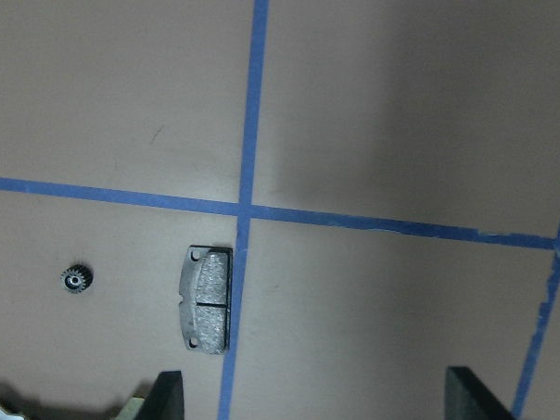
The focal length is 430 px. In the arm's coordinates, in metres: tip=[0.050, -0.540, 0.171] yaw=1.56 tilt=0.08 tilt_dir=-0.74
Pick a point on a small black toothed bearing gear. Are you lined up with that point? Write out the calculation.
Small black toothed bearing gear: pixel (76, 278)
Going straight down, the gripper lands at: (307, 259)
Offset right in the picture ≈ -0.183 m
Offset up in the picture ≈ -0.013 m
Picture right, in the arm's axes = (cos(yaw), sin(yaw)) = (cos(1.56), sin(1.56)) = (0.011, 1.000)
Picture up, in the arm's axes = (-sin(yaw), cos(yaw)) = (-1.000, 0.011)
Move = offset right * picture right + offset up * picture up = -0.183 * (0.011, 1.000) + (-0.013) * (-1.000, 0.011) = (0.011, -0.183) m
Target = tip + move = (0.050, -0.540) + (0.011, -0.183) = (0.061, -0.723) m
Length of the move = sqrt(0.011^2 + (-0.183)^2) = 0.183 m
Lined up (within 0.02 m)? 0.183 >= 0.02, so no
